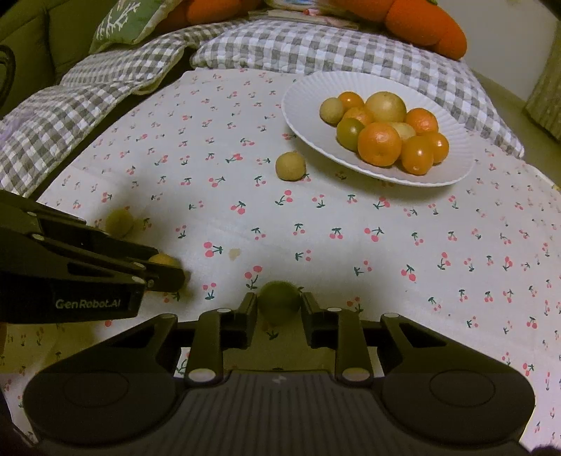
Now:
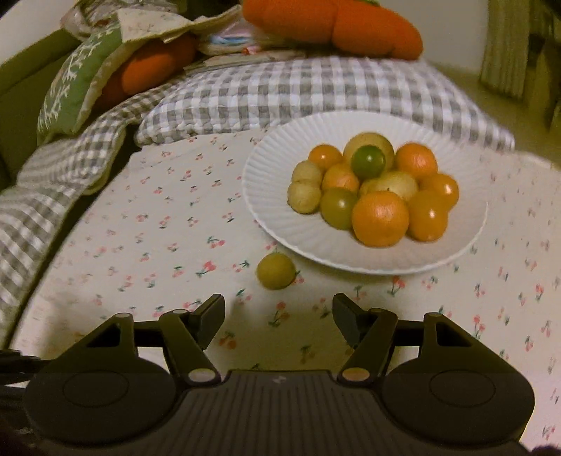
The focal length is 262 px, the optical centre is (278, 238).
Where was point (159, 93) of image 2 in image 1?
[219, 28]
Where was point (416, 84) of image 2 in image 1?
[446, 75]
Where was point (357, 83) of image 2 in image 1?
[395, 60]
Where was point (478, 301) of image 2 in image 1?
[448, 242]
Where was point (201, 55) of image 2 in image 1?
[265, 6]
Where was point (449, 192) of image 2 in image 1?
[439, 145]
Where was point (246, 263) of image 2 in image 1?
[268, 160]
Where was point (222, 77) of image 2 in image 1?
[281, 27]
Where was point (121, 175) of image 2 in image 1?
[172, 86]
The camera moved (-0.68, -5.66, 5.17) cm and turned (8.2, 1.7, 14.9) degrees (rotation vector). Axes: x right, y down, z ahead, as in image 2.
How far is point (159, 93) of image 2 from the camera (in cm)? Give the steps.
Match in image 1: (219, 28)
Lens distortion: too large to triangulate
Depth ≈ 46.4 cm
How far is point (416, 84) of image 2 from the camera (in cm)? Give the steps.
Match in image 1: (446, 75)
Lens distortion: too large to triangulate
Depth ≈ 28.6 cm
